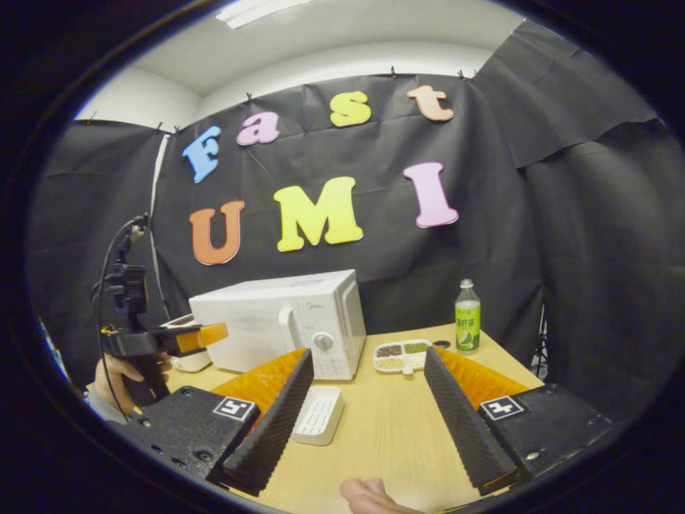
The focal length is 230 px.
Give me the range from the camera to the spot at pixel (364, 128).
Approximately 0.883 m.
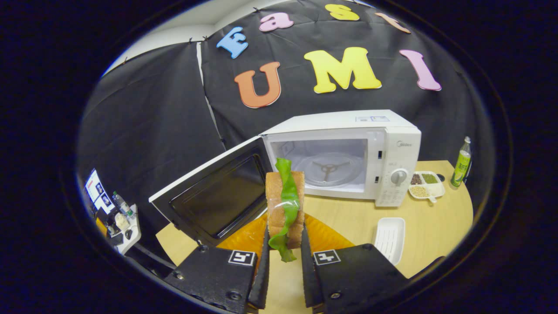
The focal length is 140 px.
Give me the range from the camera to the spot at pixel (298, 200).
Approximately 0.107 m.
